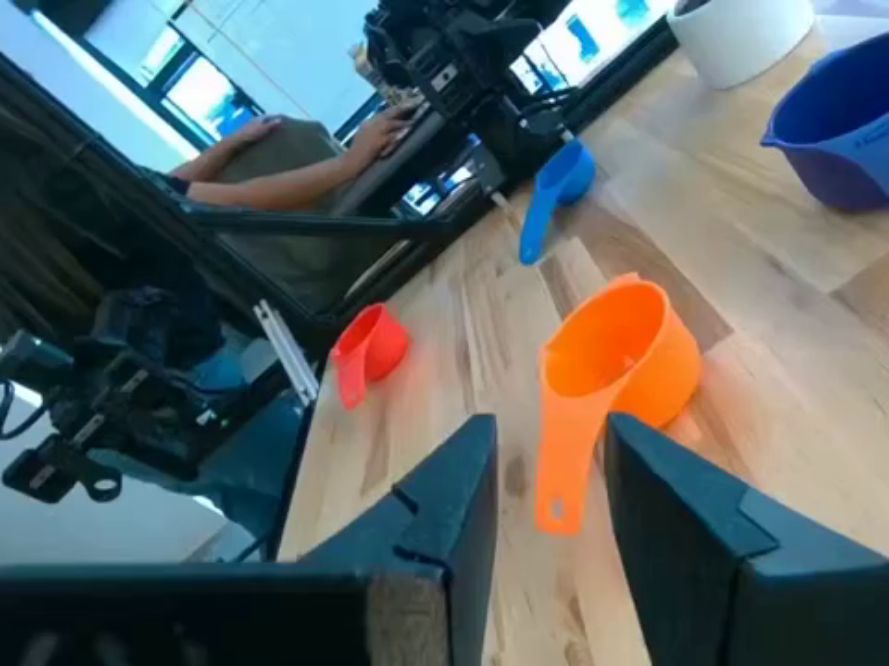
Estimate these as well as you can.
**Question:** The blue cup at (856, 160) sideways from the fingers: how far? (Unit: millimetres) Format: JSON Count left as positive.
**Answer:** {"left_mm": -148}

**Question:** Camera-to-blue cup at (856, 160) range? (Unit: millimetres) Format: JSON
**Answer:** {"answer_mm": 265}

